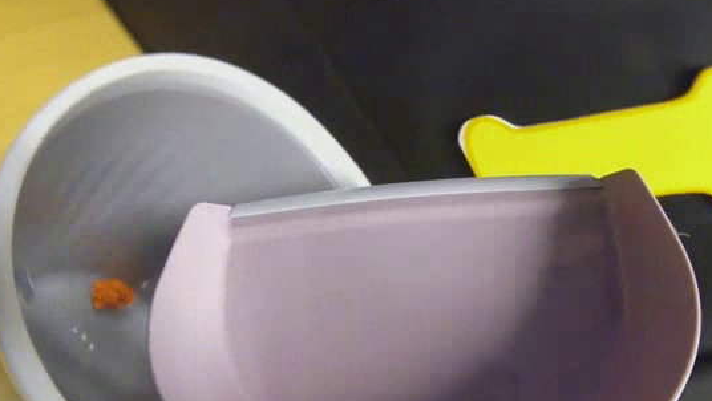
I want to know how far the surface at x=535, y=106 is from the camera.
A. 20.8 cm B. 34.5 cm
B.
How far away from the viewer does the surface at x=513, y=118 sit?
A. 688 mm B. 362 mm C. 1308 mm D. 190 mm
B.
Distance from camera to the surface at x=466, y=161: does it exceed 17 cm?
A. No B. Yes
B.
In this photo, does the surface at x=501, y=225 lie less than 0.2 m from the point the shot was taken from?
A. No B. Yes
B.
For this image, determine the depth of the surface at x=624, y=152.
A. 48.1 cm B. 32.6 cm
B.
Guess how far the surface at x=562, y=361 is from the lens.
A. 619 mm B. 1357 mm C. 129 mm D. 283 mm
C.
